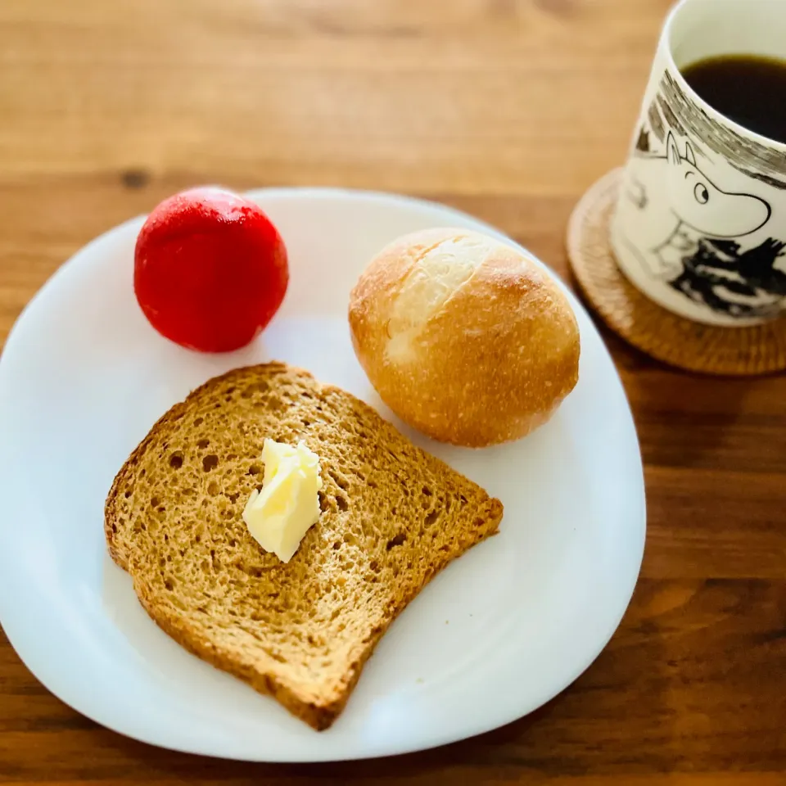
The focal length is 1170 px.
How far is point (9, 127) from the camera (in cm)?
49.3
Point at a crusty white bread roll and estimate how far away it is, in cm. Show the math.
Pixel: (463, 336)
Edge pixels: (365, 271), (560, 400)
Size in the image = sqrt((560 - 365)^2 + (400 - 271)^2) = 234 px
Physical size ≈ 7.8 cm
Depth = focal length * physical size / size in the image = 1170 * 7.8 / 234 = 39.0 cm
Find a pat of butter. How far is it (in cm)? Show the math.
Pixel: (284, 499)
Edge pixels: (274, 553), (297, 443)
Size in the image = sqrt((297 - 274)^2 + (553 - 443)^2) = 112 px
Physical size ≈ 3.6 cm
Depth = focal length * physical size / size in the image = 1170 * 3.6 / 112 = 37.6 cm
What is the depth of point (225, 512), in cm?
39.1
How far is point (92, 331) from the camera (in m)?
0.424
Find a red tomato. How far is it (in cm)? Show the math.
Pixel: (209, 270)
Edge pixels: (194, 188), (223, 350)
Size in the image = sqrt((223 - 194)^2 + (350 - 188)^2) = 165 px
Physical size ≈ 5.7 cm
Depth = focal length * physical size / size in the image = 1170 * 5.7 / 165 = 40.4 cm
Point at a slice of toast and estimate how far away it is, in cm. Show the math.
Pixel: (331, 562)
Edge pixels: (108, 500), (491, 533)
Size in the image = sqrt((491 - 108)^2 + (533 - 500)^2) = 384 px
Physical size ≈ 12.9 cm
Depth = focal length * physical size / size in the image = 1170 * 12.9 / 384 = 39.3 cm
